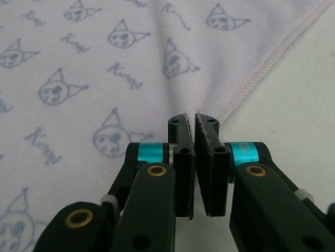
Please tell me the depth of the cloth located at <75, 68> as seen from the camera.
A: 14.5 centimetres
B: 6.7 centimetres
A
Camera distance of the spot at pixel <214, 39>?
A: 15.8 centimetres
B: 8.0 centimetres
A
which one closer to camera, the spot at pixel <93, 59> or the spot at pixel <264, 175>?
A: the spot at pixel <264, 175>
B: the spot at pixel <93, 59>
A
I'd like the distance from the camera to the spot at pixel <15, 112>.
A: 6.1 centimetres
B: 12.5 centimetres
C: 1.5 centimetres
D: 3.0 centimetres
B
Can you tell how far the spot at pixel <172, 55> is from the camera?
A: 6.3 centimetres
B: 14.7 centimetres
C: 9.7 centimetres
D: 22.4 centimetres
B
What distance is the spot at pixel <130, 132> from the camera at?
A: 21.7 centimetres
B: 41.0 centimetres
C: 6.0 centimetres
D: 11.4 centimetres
D
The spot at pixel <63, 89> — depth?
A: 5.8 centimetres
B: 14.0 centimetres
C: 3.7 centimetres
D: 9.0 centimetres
B
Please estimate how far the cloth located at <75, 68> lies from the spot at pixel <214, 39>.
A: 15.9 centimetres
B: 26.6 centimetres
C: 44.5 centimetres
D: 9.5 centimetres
D
